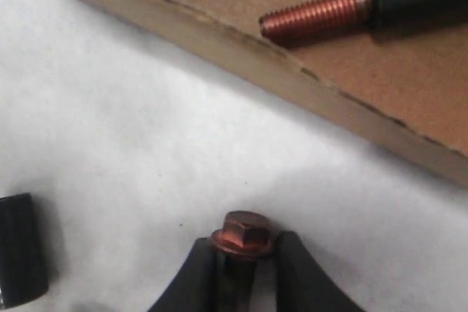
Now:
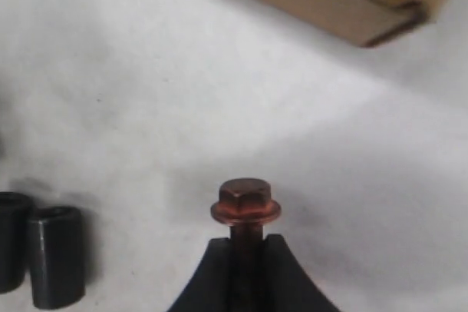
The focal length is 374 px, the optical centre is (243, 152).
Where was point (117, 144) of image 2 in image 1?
hidden
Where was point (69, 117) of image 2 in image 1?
[157, 240]
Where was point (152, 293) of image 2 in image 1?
out of view
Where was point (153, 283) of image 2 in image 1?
out of view
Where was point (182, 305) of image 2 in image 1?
on the gripper
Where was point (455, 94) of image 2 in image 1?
out of view
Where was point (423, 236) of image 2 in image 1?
out of view
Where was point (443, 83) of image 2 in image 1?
out of view
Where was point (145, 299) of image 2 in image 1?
out of view
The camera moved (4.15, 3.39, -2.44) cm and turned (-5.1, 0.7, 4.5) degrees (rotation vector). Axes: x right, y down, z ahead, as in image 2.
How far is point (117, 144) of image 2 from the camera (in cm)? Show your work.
Same point in image 1: hidden, so can't triangulate
Estimated depth ≈ 15.2 cm
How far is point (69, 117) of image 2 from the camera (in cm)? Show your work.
Same point in image 1: (157, 240)
Lens distortion: small
Without the rotation = (157, 240) rotated by (5.1, -0.7, -4.5) degrees = (160, 212)
Parallax in y = 212 - 117 = 95 px
Pixels from centre = 212 - 152 = 60 px
Depth = (focal length × move down - pixels from centre × move ahead) / parallax = (374 × 3.39 - 60 × (-2.44)) / 95 = (1267.86 - (-146.4)) / 95 = 1414.26 / 95 = 14.9 cm
